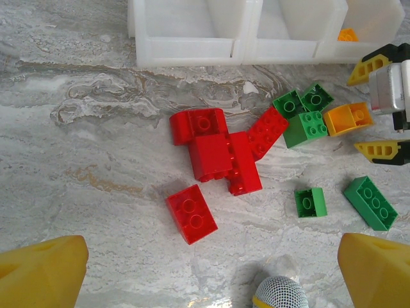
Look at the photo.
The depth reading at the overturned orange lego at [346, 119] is thirty-one centimetres.
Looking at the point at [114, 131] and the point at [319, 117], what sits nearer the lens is the point at [114, 131].
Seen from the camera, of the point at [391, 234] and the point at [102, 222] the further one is the point at [391, 234].
